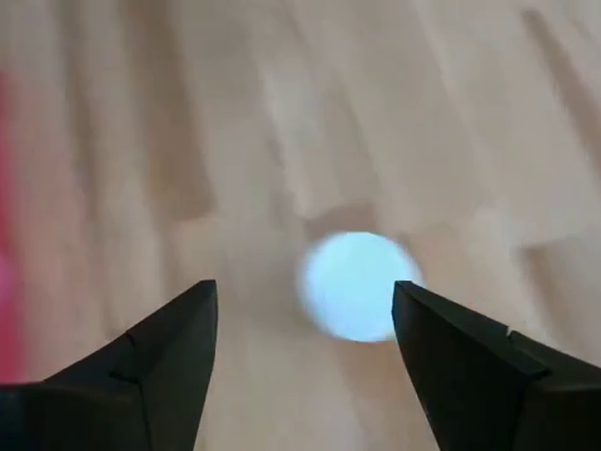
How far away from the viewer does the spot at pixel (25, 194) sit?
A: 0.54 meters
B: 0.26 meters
B
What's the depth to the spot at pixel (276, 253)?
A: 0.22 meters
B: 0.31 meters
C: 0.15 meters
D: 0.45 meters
A
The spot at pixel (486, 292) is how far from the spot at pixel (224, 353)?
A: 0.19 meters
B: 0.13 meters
B
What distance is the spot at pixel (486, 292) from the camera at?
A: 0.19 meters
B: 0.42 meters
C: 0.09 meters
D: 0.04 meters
A
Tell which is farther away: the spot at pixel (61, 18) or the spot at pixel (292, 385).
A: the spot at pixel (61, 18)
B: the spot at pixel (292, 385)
A
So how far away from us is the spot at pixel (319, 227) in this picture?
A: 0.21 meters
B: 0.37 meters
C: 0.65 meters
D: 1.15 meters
A
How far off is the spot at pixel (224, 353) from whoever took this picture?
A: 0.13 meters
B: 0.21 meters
B
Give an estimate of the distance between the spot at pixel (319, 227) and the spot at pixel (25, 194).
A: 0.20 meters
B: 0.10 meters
A
